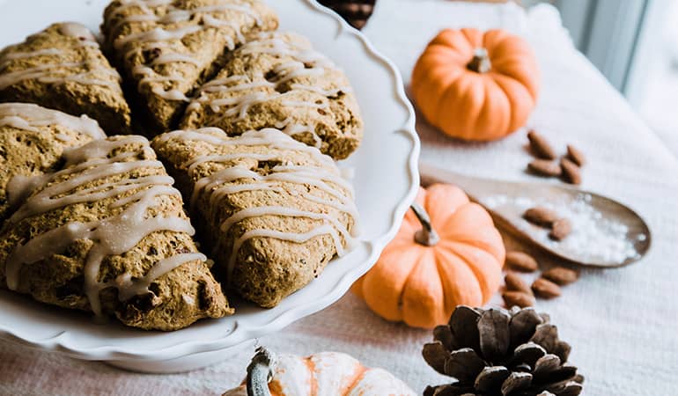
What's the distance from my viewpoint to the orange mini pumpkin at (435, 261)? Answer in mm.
648 mm
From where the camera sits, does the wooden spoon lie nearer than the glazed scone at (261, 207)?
No
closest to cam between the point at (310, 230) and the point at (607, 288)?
The point at (310, 230)
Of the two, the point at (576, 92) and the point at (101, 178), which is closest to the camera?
The point at (101, 178)
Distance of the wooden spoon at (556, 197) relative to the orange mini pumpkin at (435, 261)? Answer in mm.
107 mm
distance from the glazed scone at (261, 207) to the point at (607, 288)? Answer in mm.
239 mm
